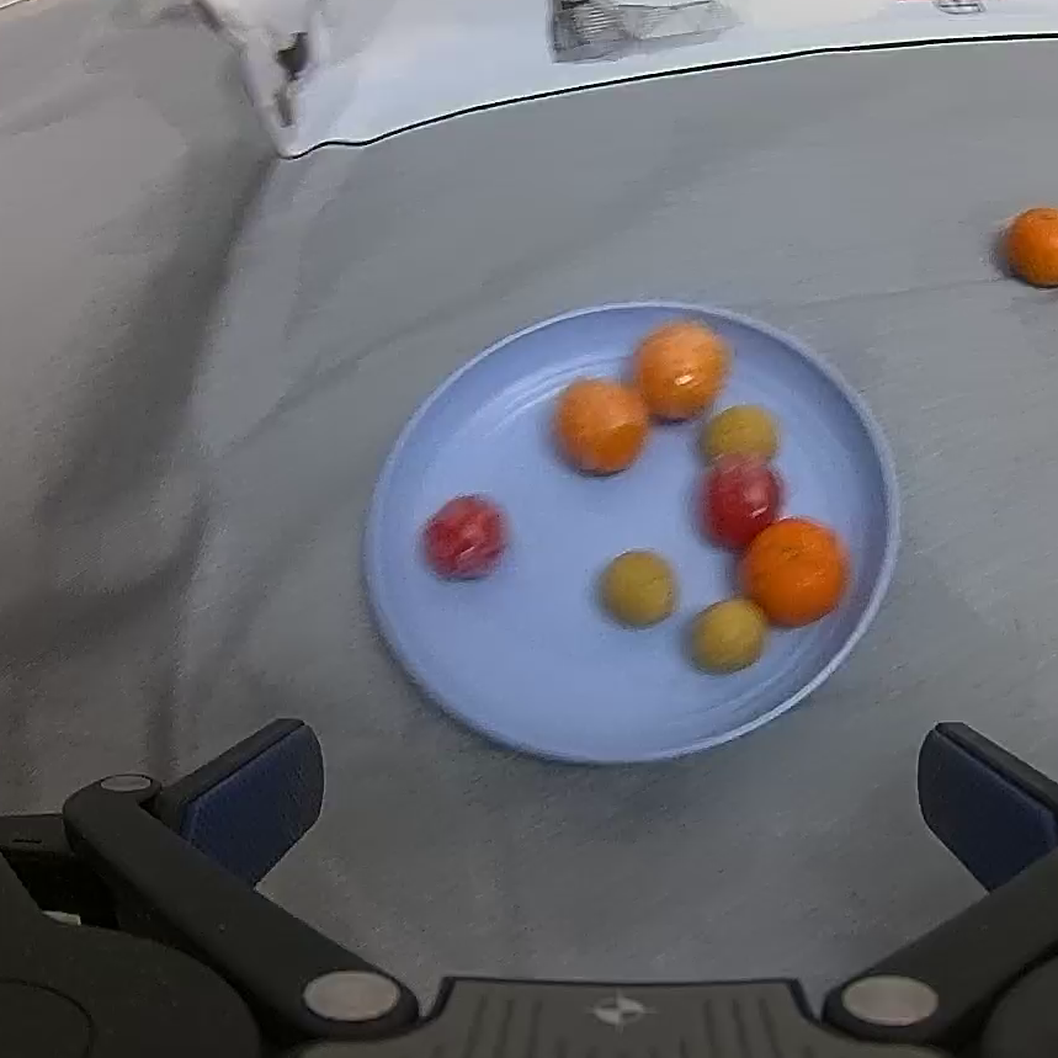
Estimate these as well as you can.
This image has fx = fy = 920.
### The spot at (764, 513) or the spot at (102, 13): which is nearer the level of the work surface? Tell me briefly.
Of the spot at (764, 513) and the spot at (102, 13), the spot at (764, 513) is lower.

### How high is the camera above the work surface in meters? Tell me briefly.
The lens's height over the work surface is 0.311 m.

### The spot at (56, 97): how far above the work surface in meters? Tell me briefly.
Relative to the work surface, the height of the spot at (56, 97) is 0.160 m.

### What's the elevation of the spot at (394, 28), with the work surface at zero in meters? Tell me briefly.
The spot at (394, 28) is 0.024 m above the work surface.

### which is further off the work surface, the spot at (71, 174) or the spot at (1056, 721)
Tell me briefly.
Of the spot at (71, 174) and the spot at (1056, 721), the spot at (71, 174) is higher.

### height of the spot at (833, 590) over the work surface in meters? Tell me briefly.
The spot at (833, 590) is 0.019 m above the work surface.

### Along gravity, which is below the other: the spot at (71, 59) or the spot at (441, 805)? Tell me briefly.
Of the spot at (71, 59) and the spot at (441, 805), the spot at (441, 805) is lower.

